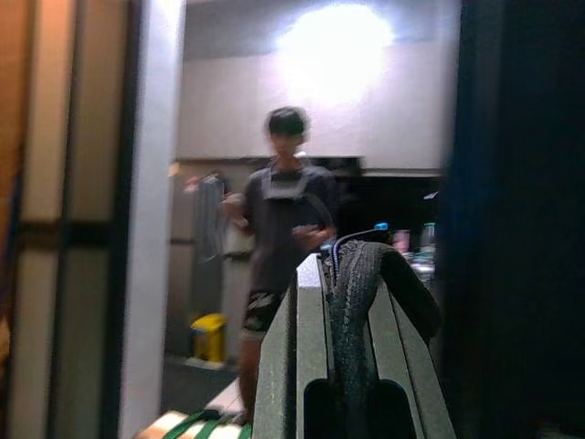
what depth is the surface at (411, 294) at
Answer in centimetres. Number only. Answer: 9.6
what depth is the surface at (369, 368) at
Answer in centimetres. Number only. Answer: 7.0
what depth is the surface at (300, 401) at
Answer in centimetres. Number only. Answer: 6.5
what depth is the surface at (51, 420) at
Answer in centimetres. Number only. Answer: 93.6
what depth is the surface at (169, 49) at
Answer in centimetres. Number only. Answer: 124.2
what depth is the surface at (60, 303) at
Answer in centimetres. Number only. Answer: 93.3
